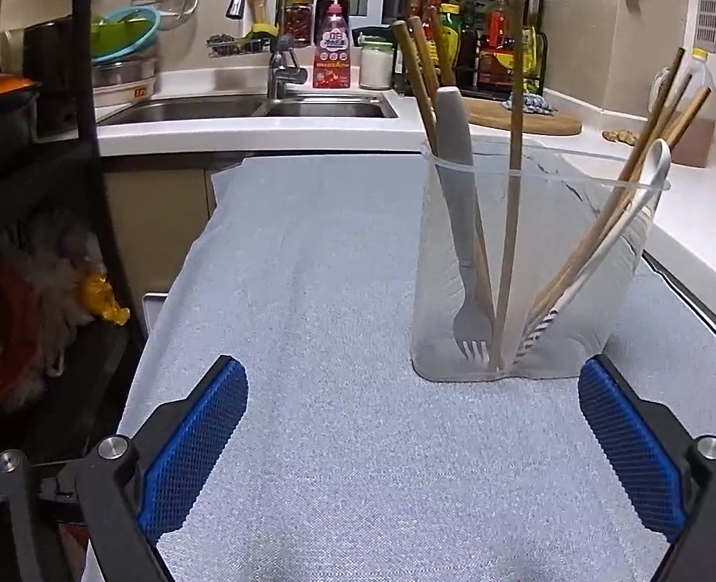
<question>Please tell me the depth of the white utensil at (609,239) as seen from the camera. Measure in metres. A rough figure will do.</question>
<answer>0.23 metres</answer>
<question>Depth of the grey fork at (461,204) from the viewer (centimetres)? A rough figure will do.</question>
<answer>22 centimetres</answer>
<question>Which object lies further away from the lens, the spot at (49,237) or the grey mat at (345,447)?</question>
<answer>The spot at (49,237)</answer>
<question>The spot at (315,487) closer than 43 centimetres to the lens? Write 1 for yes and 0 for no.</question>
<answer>1</answer>
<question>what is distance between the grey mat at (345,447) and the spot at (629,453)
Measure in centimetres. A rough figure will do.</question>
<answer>19 centimetres</answer>
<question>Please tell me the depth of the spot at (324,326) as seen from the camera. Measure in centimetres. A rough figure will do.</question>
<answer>33 centimetres</answer>
